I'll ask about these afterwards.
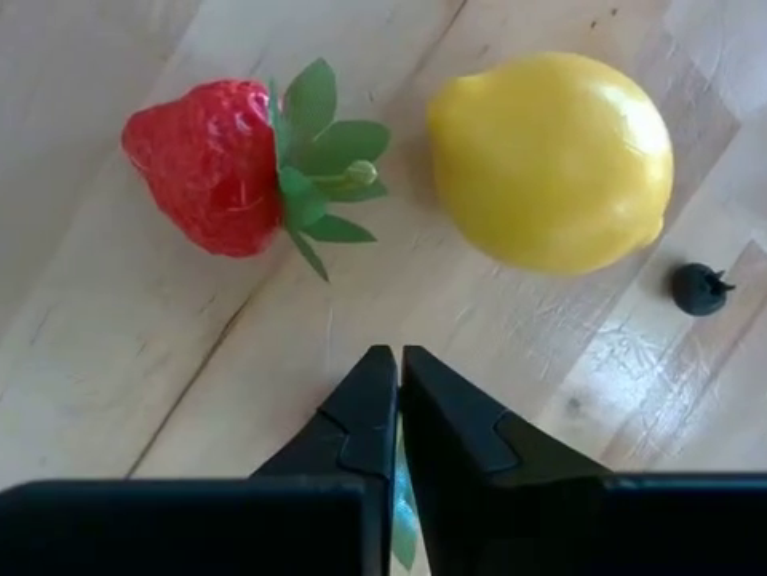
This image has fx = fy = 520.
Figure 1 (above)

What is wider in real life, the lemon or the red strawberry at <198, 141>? The lemon
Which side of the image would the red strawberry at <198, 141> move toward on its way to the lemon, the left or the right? Right
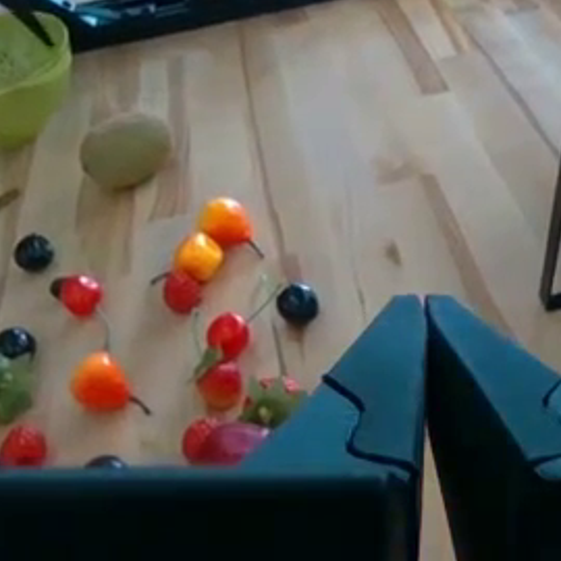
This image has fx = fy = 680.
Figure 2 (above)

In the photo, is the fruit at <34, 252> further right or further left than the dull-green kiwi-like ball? Left
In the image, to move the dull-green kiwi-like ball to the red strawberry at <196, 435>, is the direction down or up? Down
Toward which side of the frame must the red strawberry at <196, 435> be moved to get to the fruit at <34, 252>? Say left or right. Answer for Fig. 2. Left
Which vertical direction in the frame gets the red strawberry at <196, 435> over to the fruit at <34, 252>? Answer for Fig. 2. Up
